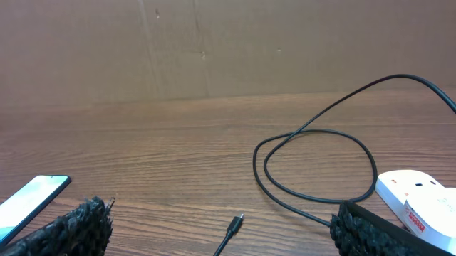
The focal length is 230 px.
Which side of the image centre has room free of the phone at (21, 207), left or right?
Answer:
right
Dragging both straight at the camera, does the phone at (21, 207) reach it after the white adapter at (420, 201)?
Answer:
yes
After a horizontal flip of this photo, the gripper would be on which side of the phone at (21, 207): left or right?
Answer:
left
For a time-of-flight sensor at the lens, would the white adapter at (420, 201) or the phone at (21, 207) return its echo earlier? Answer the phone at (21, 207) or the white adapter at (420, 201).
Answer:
the white adapter
